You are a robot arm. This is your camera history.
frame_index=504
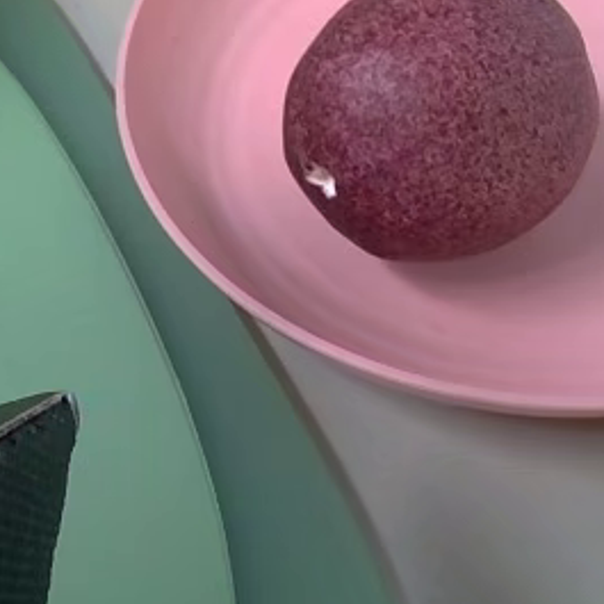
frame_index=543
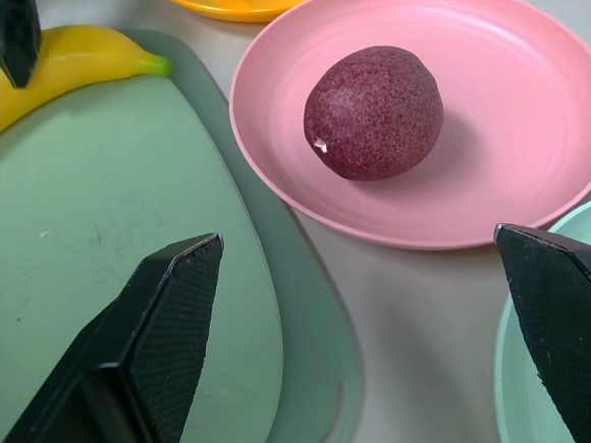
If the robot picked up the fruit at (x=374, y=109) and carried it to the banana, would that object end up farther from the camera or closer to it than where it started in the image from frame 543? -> Farther
